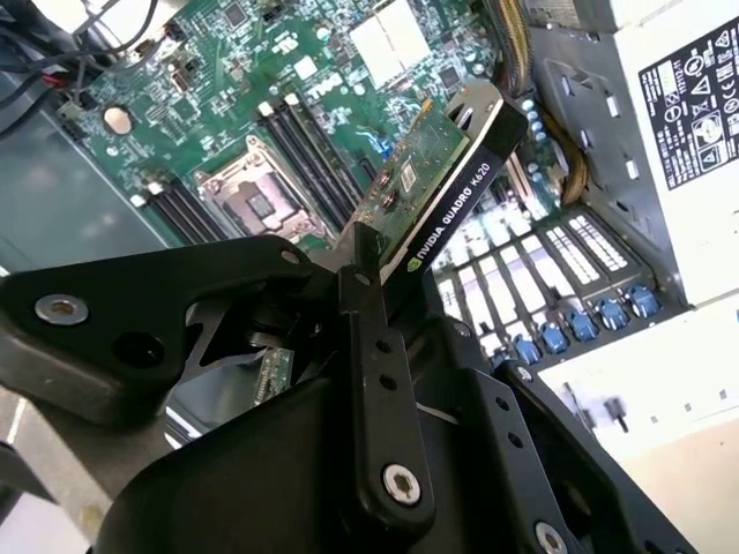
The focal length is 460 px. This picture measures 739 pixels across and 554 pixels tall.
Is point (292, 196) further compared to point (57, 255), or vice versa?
point (292, 196)

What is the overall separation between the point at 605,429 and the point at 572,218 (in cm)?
32.4

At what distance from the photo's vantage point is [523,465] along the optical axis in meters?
0.08

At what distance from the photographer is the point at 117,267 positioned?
80mm

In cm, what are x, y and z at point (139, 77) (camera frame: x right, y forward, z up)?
(-17.1, 33.8, 14.8)

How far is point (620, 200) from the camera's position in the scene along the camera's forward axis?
0.30 metres

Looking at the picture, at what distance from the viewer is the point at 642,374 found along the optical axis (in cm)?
52.3

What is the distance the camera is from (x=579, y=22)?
8.88 inches

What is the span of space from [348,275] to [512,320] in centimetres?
24.6

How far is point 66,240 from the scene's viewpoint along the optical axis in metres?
0.31

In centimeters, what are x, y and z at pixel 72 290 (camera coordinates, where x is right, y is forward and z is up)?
(-4.7, 7.1, -0.2)

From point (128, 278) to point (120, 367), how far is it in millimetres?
20

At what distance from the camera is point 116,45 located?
33.7 centimetres

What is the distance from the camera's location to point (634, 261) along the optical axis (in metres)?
0.31

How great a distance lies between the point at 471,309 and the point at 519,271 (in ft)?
0.17

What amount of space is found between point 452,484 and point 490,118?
0.10 metres

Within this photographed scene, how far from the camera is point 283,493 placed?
0.06 m

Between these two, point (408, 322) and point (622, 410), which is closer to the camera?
point (408, 322)

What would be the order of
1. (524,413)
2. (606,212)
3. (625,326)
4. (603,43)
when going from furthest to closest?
(606,212) → (625,326) → (603,43) → (524,413)

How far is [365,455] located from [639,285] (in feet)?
0.97

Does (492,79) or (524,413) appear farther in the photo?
(492,79)

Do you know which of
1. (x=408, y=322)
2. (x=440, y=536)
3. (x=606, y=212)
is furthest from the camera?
(x=606, y=212)

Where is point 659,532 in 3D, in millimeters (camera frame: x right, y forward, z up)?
(50, 78, -44)
